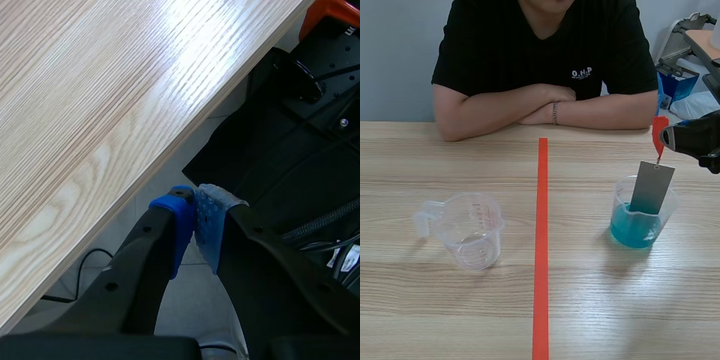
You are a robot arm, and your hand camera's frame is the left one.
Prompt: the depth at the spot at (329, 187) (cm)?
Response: 36.9

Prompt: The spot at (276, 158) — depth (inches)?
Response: 15.4

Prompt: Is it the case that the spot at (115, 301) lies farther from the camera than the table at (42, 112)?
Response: no

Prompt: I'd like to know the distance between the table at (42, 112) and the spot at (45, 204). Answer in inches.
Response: 2.7

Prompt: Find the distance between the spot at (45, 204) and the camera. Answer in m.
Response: 0.192

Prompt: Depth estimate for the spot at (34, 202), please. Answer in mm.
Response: 194

